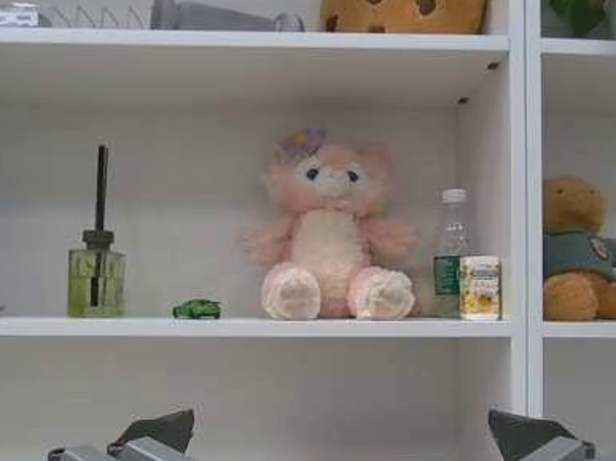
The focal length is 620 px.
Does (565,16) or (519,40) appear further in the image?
(565,16)

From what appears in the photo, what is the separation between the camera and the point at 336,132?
99.4 cm

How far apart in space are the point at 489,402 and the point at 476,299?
0.149 m

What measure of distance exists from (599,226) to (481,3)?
35.4cm

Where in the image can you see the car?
(196, 310)

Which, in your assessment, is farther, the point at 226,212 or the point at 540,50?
the point at 226,212

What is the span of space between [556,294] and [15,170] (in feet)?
2.635

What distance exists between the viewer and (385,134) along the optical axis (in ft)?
3.275

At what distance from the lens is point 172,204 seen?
0.976 meters

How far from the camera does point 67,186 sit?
973 millimetres

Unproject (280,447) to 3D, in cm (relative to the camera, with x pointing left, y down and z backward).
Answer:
(4.2, 33.6, -94.0)

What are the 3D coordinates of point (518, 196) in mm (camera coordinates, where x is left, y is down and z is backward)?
(-252, -40, -753)

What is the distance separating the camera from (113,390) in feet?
3.084

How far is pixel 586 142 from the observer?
1.007 m

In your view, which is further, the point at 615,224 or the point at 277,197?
the point at 615,224

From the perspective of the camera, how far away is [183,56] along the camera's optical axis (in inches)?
31.01

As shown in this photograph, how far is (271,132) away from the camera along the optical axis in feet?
3.253

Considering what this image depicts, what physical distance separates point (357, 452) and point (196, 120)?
574 mm
